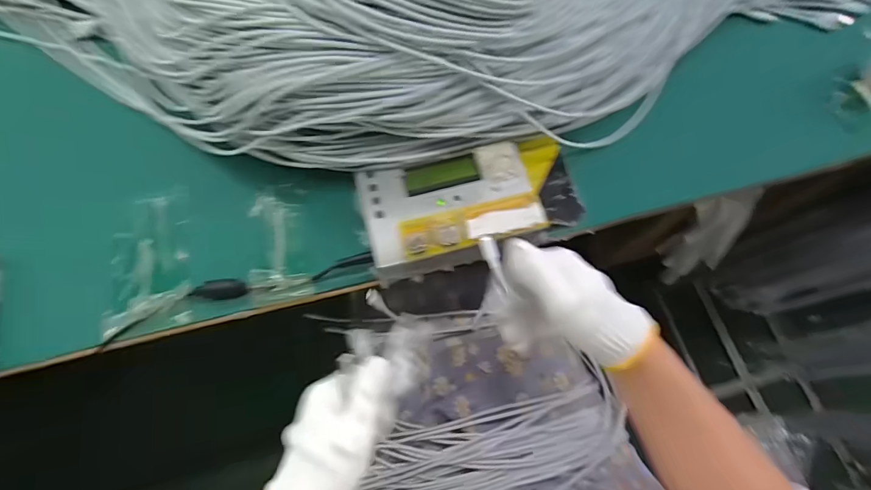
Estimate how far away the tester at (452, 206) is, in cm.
35.4
